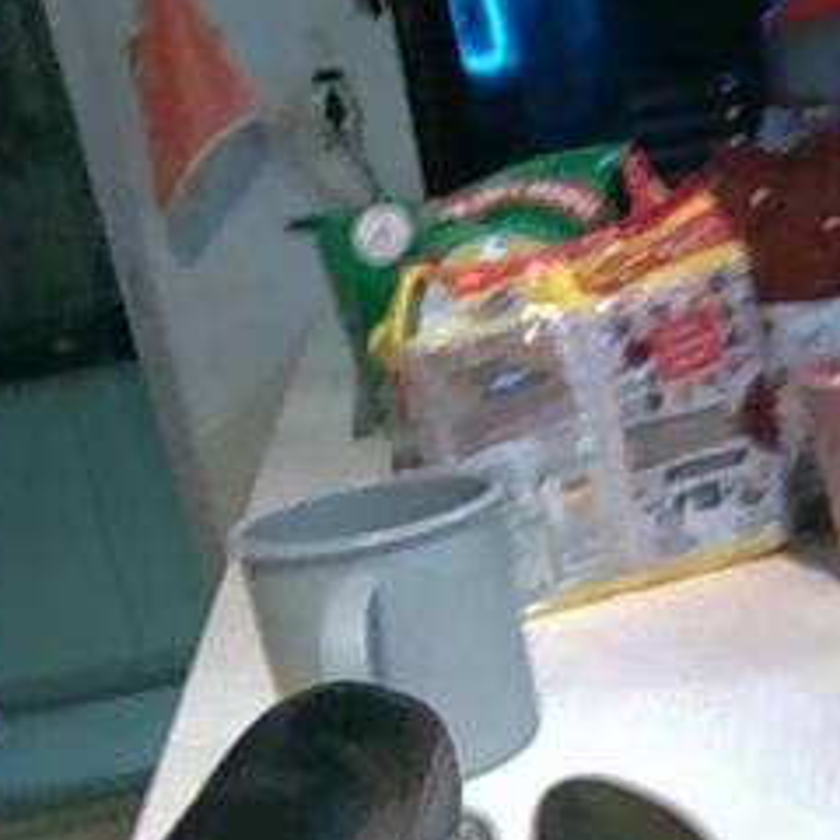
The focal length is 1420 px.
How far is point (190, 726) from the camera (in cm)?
48.8
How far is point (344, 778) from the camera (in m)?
0.083
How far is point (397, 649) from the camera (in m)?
0.389
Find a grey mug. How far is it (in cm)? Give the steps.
Pixel: (383, 582)
Endpoints: (272, 666), (516, 604)
Span in the image = √((516 - 272)² + (666 - 604)²) = 252 px
Actual span ≈ 7.2 cm
Depth = focal length · actual span / span in the image = 1420 · 7.2 / 252 = 40.6 cm
